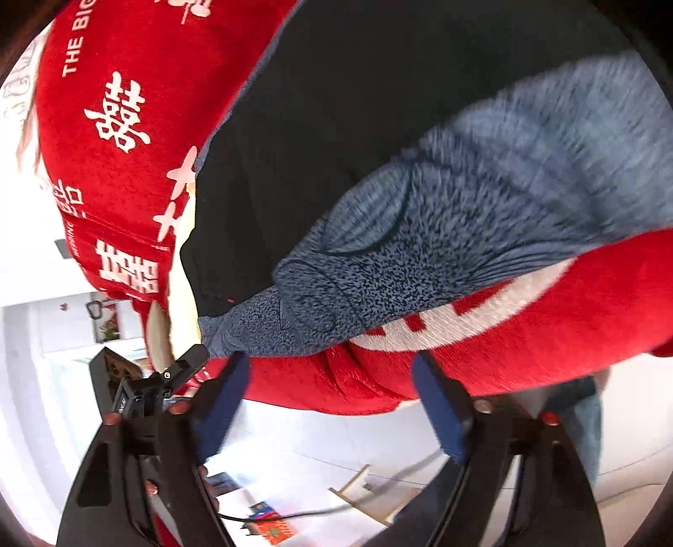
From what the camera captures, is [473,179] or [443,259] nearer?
[473,179]

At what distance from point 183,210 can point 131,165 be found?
21.1 cm

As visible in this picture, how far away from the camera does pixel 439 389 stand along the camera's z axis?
8.2 cm

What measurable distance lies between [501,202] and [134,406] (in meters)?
0.199

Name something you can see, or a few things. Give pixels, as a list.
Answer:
- white floor (308, 494)
- printed band (421, 253)
- pants (379, 126)

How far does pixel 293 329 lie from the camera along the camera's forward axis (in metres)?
0.176

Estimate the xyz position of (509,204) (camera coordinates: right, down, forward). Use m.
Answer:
(0.053, -0.024, 0.061)

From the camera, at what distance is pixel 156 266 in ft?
3.027

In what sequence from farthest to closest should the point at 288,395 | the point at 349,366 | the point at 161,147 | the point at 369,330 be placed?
the point at 161,147, the point at 288,395, the point at 349,366, the point at 369,330

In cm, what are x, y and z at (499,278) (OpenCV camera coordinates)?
(6.3, -0.3, 8.2)

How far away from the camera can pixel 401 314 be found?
0.121m

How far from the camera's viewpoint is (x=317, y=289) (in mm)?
134

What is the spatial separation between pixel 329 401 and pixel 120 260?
110.8cm

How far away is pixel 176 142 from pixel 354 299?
0.547m

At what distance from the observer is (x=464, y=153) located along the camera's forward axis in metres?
0.063

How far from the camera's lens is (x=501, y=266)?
0.077 metres

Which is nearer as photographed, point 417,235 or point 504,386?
point 417,235

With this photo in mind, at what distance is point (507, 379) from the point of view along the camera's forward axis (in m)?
0.107
